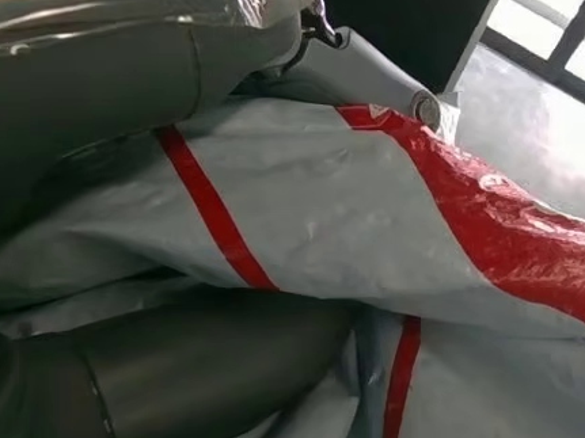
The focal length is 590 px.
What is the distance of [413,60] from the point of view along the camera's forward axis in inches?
11.89

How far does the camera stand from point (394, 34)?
302 mm

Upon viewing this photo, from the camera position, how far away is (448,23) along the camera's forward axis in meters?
0.285

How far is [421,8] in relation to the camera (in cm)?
28.8

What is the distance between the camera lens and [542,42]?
2.290 m

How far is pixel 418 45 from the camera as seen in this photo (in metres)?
0.298
